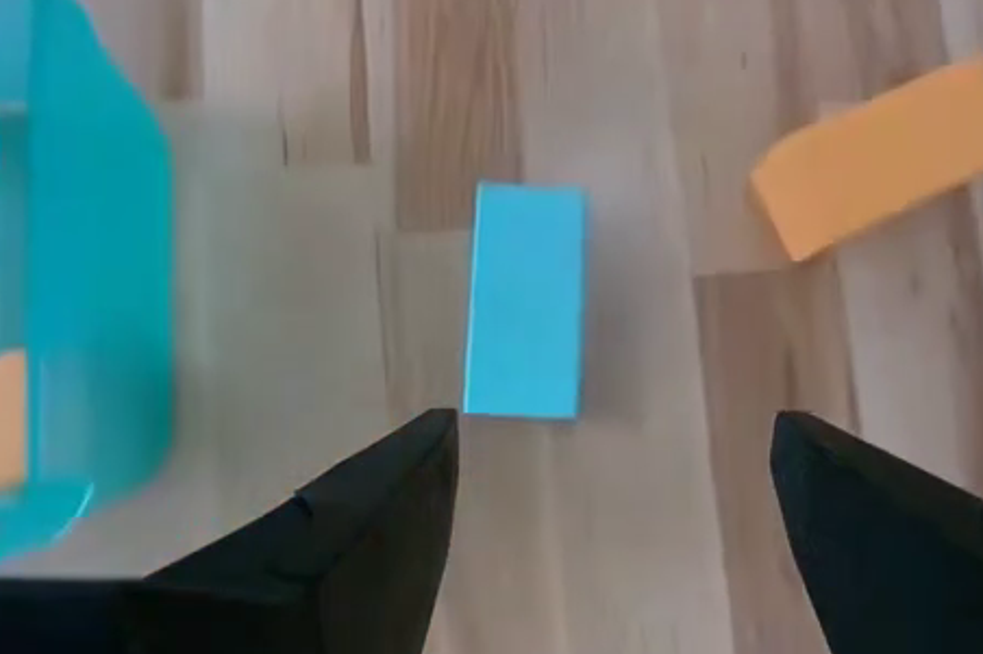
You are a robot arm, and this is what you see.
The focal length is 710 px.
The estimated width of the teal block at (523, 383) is 2.9 centimeters.
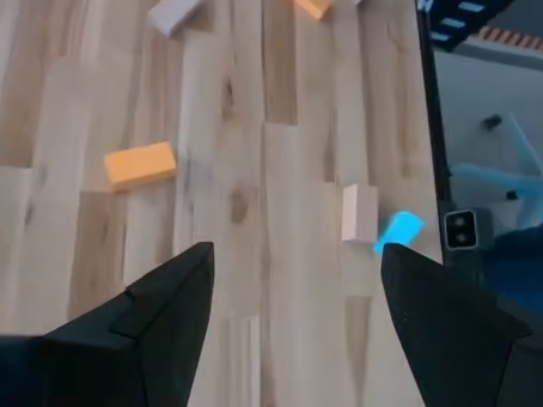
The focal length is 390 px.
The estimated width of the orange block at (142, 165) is 3.2 centimeters.
